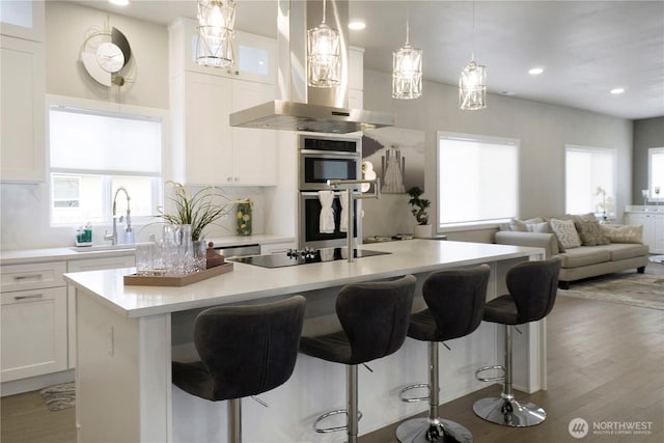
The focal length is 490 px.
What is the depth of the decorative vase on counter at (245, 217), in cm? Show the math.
Endpoints: (244, 199), (244, 236)
Real span ≈ 37.1 cm
Apparent span = 236 − 199 = 37 px
Distance = focal length × real span / apparent span = 490 × 37.1 / 37 = 491.3 cm
